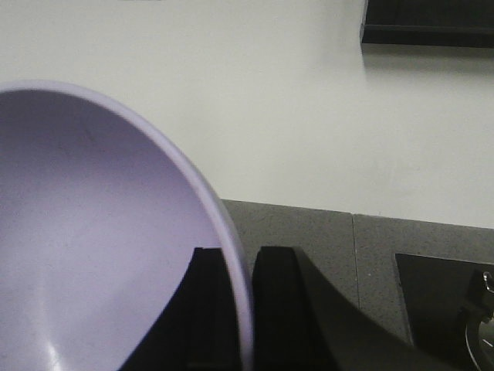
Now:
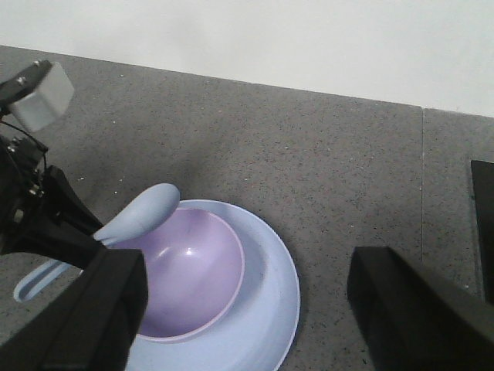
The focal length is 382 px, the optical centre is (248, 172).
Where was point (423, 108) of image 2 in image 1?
[352, 214]
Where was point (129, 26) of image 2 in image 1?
hidden
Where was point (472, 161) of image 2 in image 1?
[396, 255]
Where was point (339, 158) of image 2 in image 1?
hidden
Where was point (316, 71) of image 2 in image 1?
[261, 186]
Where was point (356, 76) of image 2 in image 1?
[295, 189]
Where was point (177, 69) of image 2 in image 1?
hidden
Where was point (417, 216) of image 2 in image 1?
[356, 302]
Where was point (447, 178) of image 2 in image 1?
[377, 270]
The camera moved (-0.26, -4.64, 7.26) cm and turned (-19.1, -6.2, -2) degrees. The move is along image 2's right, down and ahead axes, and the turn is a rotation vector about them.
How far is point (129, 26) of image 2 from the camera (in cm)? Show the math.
Same point in image 1: hidden, so can't triangulate
Depth ~ 65.3 cm
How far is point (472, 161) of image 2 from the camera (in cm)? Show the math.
Same point in image 1: (396, 255)
Lens distortion: small
Without the rotation = (396, 255) rotated by (19.1, 6.2, 2) degrees = (442, 133)
Disparity in x = 442 - 472 = -30 px
Pixels from centre = 442 - 248 = 194 px
Depth = (focal length * move right - pixels from centre * move ahead) / disparity = (382 * (-0.26) - 194 * 7.26) / (-30) = (-99.32 - 1408.44) / (-30) = -1507.76 / (-30) = 50.3 cm
